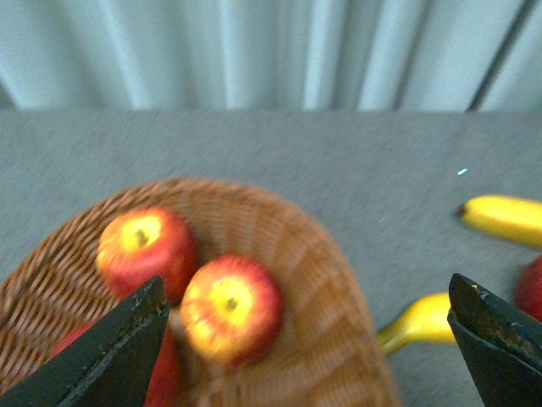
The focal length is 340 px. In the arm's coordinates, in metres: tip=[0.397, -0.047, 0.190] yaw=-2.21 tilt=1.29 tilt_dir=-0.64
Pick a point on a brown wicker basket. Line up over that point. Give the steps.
Brown wicker basket: at (326, 360)
Spot straight below the gripper: below the picture
Gap right in the picture ~ 0.032 m
Gap up in the picture ~ 0.026 m
Picture right, in the arm's axes = (cos(yaw), sin(yaw)) = (cos(-2.21), sin(-2.21)) = (-0.597, -0.803)
Picture up, in the arm's axes = (-sin(yaw), cos(yaw)) = (0.803, -0.597)
Move = gap right * picture right + gap up * picture up = 0.032 * (-0.597, -0.803) + 0.026 * (0.803, -0.597) = (0.002, -0.041) m
Goal = tip + move = (0.397, -0.047) + (0.002, -0.041) = (0.399, -0.088) m
Length of the move = sqrt(0.002**2 + (-0.041)**2) = 0.041 m
Lined up before moving (within 0.02 m)? 0.041 >= 0.02, so no
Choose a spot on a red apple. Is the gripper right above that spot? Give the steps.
Red apple: at (232, 305)
Spot straight below the gripper: below the picture
Gap right in the picture ~ -0.029 m
Gap up in the picture ~ 0.044 m
Picture right, in the arm's axes = (cos(yaw), sin(yaw)) = (cos(-2.21), sin(-2.21)) = (-0.597, -0.803)
Picture up, in the arm's axes = (-sin(yaw), cos(yaw)) = (0.803, -0.597)
Move = gap right * picture right + gap up * picture up = -0.029 * (-0.597, -0.803) + 0.044 * (0.803, -0.597) = (0.053, -0.003) m
Goal = tip + move = (0.397, -0.047) + (0.053, -0.003) = (0.450, -0.050) m
Length of the move = sqrt(0.053**2 + (-0.003)**2) = 0.053 m
Lined up (within 0.02 m)? 0.053 >= 0.02, so no
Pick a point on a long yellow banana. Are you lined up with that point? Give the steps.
Long yellow banana: at (512, 218)
Spot straight below the gripper: below the picture
Gap right in the picture ~ 0.221 m
Gap up in the picture ~ 0.155 m
Picture right, in the arm's axes = (cos(yaw), sin(yaw)) = (cos(-2.21), sin(-2.21)) = (-0.597, -0.803)
Picture up, in the arm's axes = (-sin(yaw), cos(yaw)) = (0.803, -0.597)
Move = gap right * picture right + gap up * picture up = 0.221 * (-0.597, -0.803) + 0.155 * (0.803, -0.597) = (-0.007, -0.270) m
Goal = tip + move = (0.397, -0.047) + (-0.007, -0.270) = (0.390, -0.317) m
Length of the move = sqrt((-0.007)**2 + (-0.270)**2) = 0.270 m
Lined up (within 0.02 m)? 0.270 >= 0.02, so no
